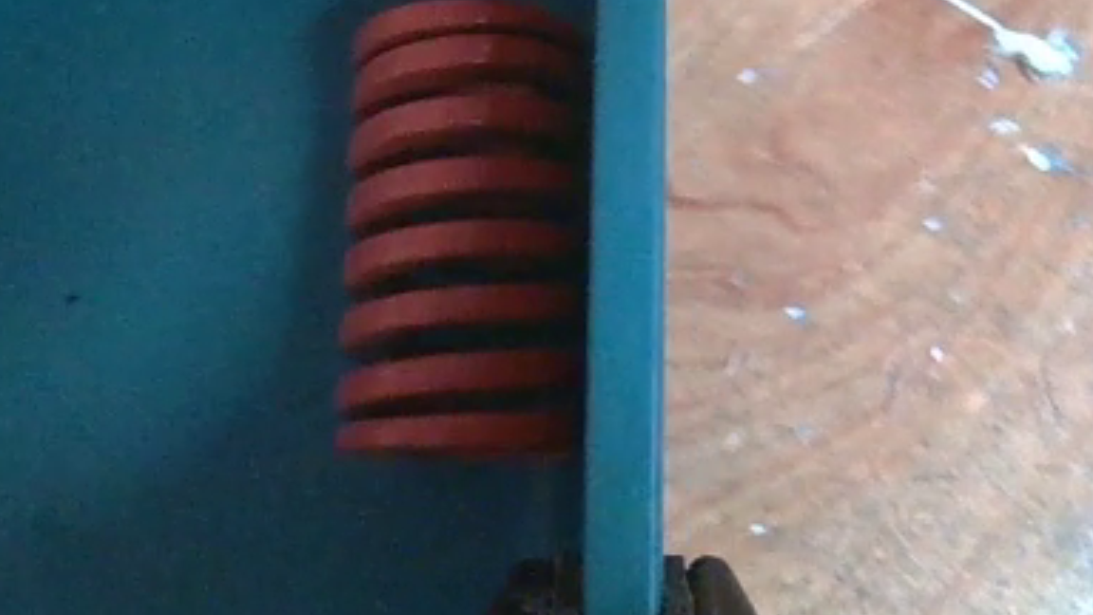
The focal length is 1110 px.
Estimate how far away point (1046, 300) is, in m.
0.148
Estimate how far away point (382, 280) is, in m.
0.125
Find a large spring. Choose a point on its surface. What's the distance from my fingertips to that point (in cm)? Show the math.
Where the fingertips would meet: at (622, 609), depth ≈ 9.5 cm
Large spring: at (465, 274), depth ≈ 12.2 cm
Ahead = object depth - fingertip depth = 12.2 - 9.5 = 2.7 cm
Right of the fingertips ≈ -1.7 cm
Down from the fingertips ≈ -2.7 cm
Total distance = √(ahead² + right² + down²) = √(2.7² + (-1.7)² + (-2.7)²) = 4.2 cm
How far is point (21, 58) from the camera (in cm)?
14.7
